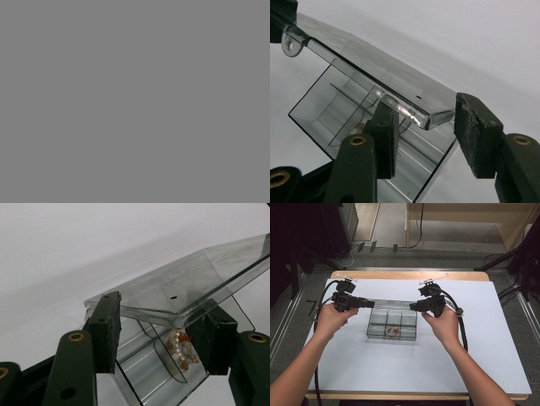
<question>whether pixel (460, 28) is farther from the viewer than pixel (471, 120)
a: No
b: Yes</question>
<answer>b</answer>
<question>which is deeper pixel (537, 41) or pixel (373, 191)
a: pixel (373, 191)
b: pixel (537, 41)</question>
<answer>b</answer>
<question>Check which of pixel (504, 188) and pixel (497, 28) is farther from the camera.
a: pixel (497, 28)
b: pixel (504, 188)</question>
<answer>a</answer>
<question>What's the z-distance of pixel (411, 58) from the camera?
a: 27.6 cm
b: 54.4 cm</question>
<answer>a</answer>
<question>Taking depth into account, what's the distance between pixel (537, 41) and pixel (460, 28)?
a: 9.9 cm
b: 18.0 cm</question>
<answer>a</answer>
